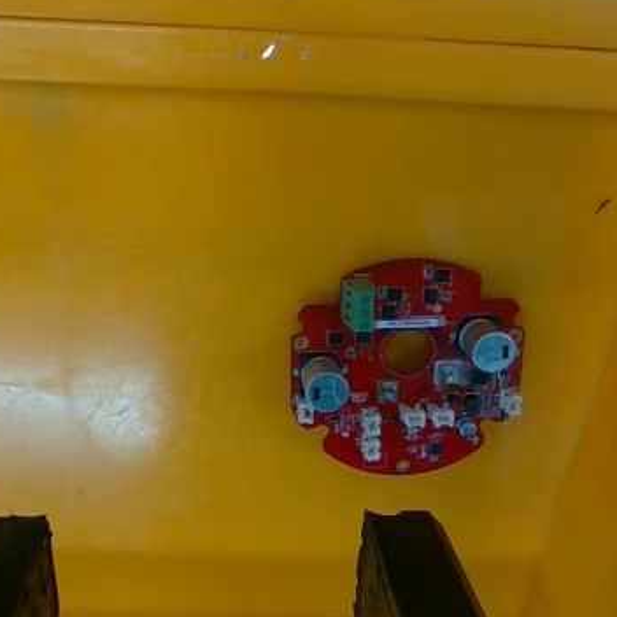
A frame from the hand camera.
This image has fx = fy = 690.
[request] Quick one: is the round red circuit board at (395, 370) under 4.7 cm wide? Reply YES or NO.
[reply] NO
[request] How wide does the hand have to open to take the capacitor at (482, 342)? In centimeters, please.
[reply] 2.1 cm
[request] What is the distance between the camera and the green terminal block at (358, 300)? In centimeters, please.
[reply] 25.3 cm
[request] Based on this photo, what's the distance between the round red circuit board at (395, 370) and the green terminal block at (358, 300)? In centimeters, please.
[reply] 4.0 cm
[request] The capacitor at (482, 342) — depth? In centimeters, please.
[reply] 25.0 cm
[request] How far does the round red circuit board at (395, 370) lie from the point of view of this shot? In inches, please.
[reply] 10.7 in
